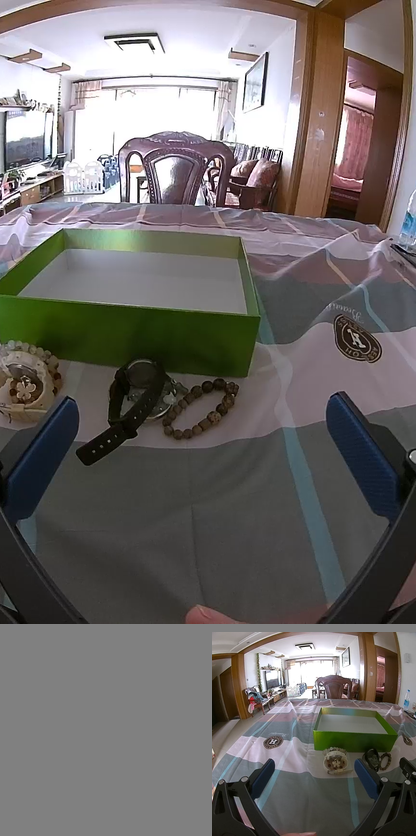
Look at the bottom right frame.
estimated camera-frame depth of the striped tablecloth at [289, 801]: 16.8cm
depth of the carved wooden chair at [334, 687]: 104.6cm
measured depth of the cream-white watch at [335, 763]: 24.3cm
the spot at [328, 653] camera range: 392.7cm
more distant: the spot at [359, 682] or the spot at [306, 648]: the spot at [306, 648]
